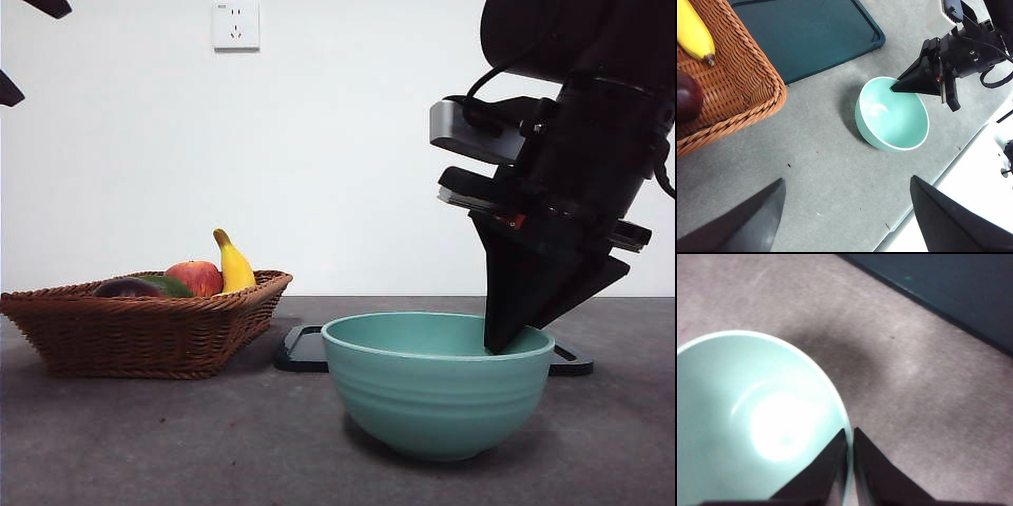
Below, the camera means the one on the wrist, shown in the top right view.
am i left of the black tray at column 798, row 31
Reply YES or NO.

NO

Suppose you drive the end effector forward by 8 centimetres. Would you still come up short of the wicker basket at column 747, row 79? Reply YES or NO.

YES

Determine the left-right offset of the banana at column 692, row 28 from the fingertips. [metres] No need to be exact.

It's 0.18 metres to the left.

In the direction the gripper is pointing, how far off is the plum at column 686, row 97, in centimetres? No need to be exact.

That'd be 13 centimetres.

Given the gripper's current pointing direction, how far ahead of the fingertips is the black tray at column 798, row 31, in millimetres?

330 millimetres from the fingertips.

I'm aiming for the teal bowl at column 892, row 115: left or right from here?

Right, judging by the image.

